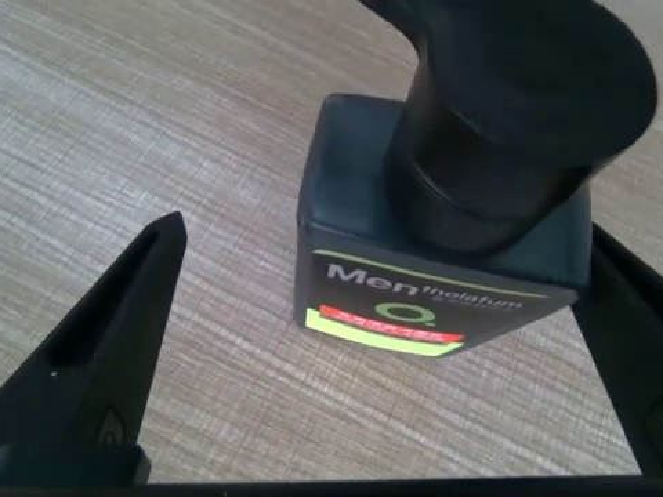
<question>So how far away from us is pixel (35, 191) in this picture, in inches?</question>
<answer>Around 7.3 inches.</answer>
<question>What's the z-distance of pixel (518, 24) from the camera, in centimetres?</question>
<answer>Around 6.5 centimetres.</answer>
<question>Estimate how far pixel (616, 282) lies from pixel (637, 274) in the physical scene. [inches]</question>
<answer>Around 0.2 inches.</answer>
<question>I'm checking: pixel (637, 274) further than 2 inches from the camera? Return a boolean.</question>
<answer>True</answer>
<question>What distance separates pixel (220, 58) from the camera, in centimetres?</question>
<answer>Around 21.9 centimetres.</answer>
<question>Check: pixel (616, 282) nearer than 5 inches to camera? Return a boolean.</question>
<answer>True</answer>
